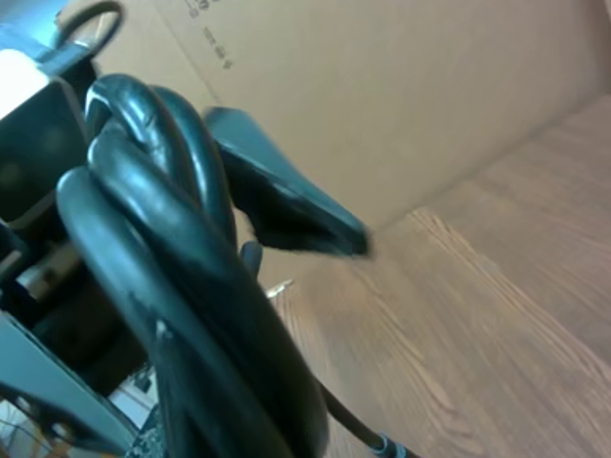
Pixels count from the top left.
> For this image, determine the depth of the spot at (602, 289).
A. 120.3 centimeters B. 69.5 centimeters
B
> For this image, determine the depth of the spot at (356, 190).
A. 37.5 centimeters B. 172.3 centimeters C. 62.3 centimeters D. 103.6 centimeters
D
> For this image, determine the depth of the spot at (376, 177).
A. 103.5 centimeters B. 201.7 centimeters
A
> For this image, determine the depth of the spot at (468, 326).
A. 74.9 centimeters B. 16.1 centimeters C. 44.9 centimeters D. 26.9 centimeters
A
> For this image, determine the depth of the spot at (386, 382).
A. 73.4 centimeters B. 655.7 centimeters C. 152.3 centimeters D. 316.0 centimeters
A
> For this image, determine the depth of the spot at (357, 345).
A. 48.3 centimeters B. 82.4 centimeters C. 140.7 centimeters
B
